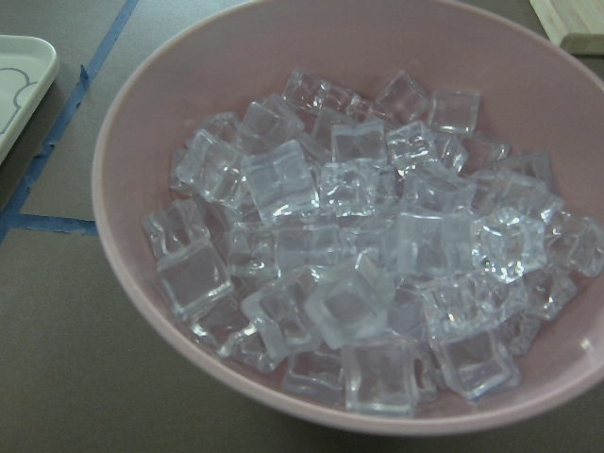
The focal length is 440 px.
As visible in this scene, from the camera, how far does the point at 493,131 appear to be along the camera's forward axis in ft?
0.736

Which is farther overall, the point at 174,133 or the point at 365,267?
the point at 174,133

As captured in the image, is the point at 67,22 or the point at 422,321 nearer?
the point at 422,321

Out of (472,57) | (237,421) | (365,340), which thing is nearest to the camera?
(365,340)

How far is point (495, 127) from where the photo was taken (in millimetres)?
224

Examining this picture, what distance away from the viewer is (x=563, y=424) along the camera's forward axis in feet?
0.646

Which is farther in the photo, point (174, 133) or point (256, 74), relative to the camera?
point (256, 74)

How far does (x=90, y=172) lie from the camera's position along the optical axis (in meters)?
0.271

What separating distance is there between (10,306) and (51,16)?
0.265 metres

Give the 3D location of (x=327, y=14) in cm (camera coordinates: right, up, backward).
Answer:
(1.3, 10.7, -21.8)

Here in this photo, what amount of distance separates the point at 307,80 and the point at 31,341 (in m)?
0.190

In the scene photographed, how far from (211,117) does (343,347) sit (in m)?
0.123

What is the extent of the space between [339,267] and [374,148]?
0.229ft

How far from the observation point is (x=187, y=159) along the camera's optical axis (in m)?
0.184

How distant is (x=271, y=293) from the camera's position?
0.509ft

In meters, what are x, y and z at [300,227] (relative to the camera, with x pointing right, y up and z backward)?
(-0.001, 0.000, -0.170)

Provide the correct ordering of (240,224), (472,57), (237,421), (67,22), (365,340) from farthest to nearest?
1. (67,22)
2. (472,57)
3. (237,421)
4. (240,224)
5. (365,340)

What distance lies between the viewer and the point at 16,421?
19.2 centimetres

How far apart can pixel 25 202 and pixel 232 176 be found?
15.6 cm

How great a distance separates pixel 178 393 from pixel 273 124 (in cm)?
12.9

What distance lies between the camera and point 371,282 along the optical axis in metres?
0.155

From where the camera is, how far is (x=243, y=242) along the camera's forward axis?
6.63 inches

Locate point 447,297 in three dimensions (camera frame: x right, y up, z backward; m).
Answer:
(0.052, -0.024, -0.156)
